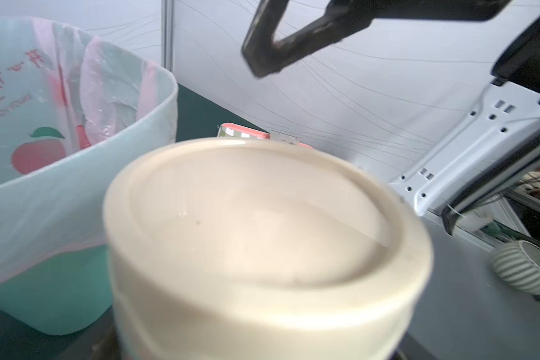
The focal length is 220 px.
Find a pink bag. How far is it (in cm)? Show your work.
Position in the image: (22, 85)
Opposite edges: (58, 22), (58, 333)
Apparent size = 333 - 22 = 311 px
True size ≈ 32.7 cm
Distance from the camera = focal length × true size / apparent size = 220 × 32.7 / 311 = 23.1 cm
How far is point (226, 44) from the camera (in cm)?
70.1
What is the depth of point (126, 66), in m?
0.24
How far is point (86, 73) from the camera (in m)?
0.25
